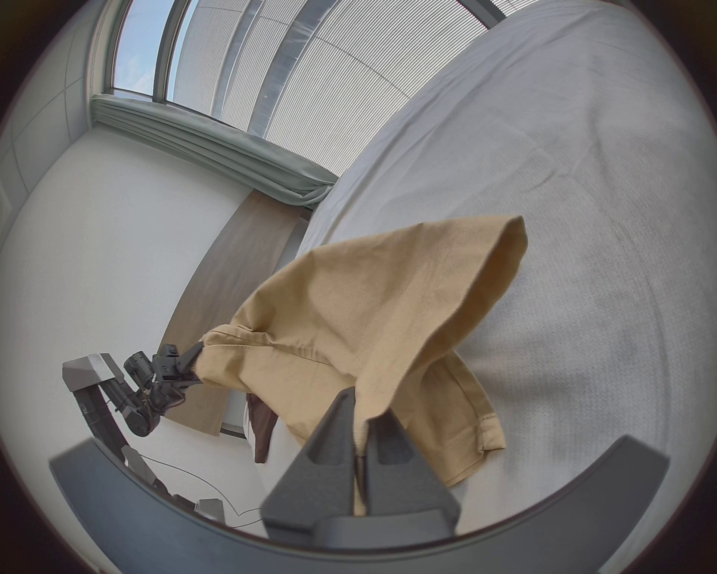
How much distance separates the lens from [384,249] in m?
0.144

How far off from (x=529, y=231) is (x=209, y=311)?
1109 millimetres

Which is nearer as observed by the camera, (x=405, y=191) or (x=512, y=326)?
(x=512, y=326)

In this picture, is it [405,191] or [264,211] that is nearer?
[405,191]

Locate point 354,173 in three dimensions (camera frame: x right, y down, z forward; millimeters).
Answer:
(-15, -484, 753)

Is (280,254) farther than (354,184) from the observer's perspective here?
Yes

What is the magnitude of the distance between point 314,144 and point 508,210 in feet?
4.217

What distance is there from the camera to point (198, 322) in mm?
752

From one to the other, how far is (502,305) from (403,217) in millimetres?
195

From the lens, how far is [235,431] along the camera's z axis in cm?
66.6

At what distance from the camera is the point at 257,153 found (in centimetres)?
96.1

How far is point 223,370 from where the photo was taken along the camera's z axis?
9.10 inches

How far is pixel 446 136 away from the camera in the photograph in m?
0.250

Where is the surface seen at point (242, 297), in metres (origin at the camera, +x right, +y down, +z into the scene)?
(-0.601, 0.052, 0.910)

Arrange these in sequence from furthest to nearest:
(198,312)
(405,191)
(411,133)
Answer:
(198,312)
(411,133)
(405,191)

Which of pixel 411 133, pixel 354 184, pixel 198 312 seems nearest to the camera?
pixel 411 133

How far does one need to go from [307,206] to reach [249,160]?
50.7 cm

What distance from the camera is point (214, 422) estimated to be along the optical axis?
24.25 inches

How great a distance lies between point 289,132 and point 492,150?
1.264 m

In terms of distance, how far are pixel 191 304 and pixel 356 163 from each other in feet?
3.526

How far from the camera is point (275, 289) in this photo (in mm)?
222

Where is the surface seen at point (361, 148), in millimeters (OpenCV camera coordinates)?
(20, -848, 1027)

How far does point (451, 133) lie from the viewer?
0.240 meters
